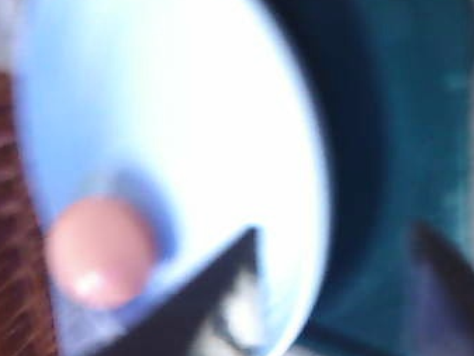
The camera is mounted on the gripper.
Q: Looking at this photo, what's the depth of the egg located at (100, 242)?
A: 0.281 meters.
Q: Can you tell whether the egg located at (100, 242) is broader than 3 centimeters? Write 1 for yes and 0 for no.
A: 1
